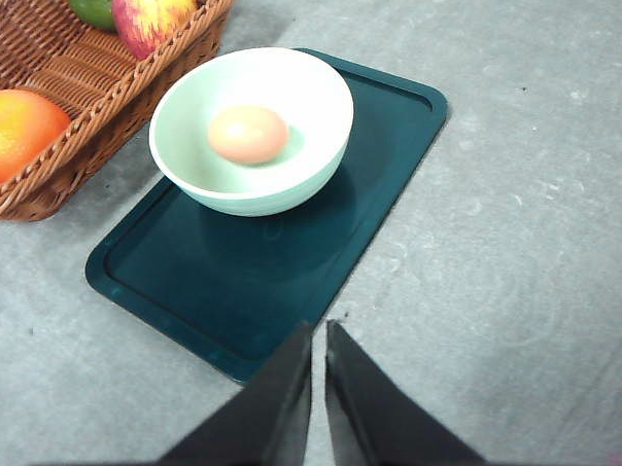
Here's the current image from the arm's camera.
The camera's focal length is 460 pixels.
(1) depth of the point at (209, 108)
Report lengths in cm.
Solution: roughly 33.5 cm
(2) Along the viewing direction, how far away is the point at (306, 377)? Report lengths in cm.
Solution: roughly 9.7 cm
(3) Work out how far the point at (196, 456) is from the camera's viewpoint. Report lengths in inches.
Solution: roughly 2.7 in
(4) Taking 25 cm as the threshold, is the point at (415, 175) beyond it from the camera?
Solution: yes
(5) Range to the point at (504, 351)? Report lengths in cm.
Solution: roughly 26.9 cm
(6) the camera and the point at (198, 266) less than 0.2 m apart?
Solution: no
